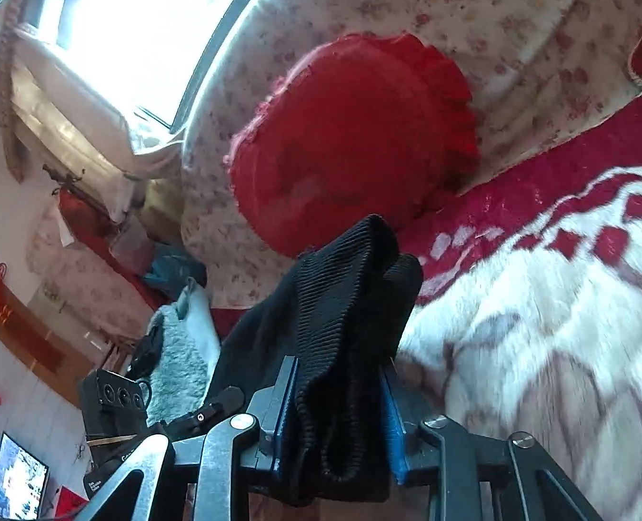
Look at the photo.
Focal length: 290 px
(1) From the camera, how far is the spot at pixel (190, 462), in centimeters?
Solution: Looks like 6.0 cm.
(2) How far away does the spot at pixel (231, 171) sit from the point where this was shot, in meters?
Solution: Roughly 0.484 m from the viewpoint.
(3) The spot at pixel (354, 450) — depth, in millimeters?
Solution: Estimated at 81 mm.
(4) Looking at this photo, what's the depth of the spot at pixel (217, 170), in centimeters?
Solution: I'd estimate 71.7 cm.
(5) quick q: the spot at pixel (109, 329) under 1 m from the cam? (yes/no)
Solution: no
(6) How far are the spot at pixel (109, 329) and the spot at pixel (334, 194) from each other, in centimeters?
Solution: Estimated: 160.5 cm.
